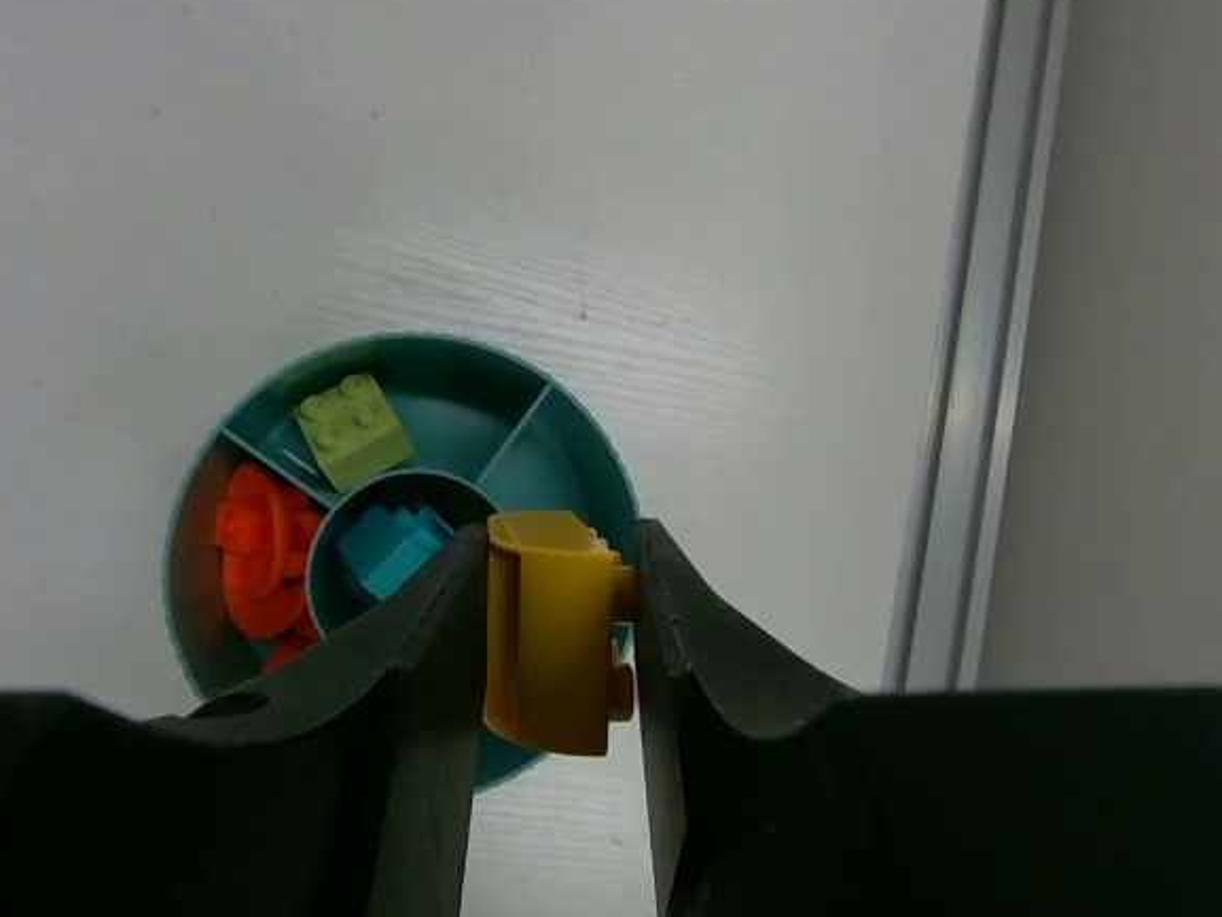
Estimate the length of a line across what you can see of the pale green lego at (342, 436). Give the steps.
True size ~ 3.2 cm
Edge pixels: (312, 452), (392, 410)
Apparent size = sqrt((392 - 312)**2 + (452 - 410)**2) = 90 px
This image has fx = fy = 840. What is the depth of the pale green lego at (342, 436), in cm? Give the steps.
Depth = focal length * true size / apparent size = 840 * 3.2 / 90 = 29.9 cm
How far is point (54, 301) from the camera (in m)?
0.328
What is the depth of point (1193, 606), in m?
0.350
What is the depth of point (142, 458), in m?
0.333
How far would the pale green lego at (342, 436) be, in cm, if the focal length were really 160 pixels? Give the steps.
Depth = focal length * true size / apparent size = 160 * 3.2 / 90 = 5.7 cm
